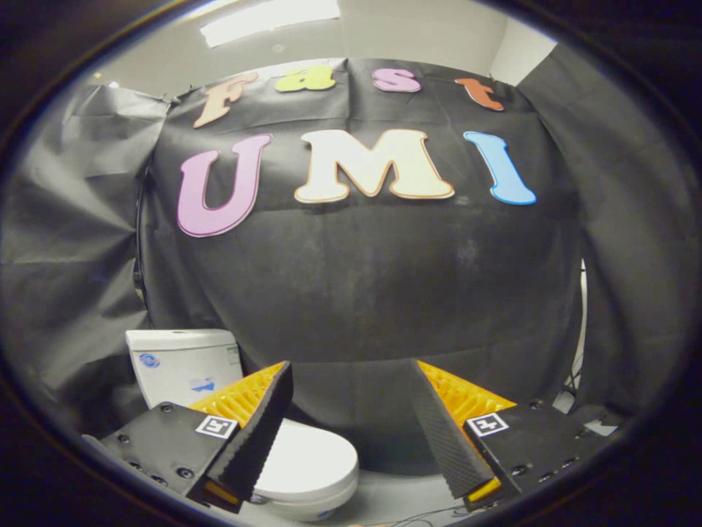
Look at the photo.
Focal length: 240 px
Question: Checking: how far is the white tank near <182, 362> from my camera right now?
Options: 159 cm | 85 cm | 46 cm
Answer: 46 cm

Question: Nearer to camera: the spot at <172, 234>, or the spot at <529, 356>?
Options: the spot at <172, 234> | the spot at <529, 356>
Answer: the spot at <529, 356>

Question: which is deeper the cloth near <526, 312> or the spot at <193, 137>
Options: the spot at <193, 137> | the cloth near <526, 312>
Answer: the spot at <193, 137>

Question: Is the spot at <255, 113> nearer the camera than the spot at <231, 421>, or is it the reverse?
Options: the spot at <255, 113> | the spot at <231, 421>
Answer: the spot at <231, 421>

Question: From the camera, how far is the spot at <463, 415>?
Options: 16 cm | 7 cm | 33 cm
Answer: 7 cm

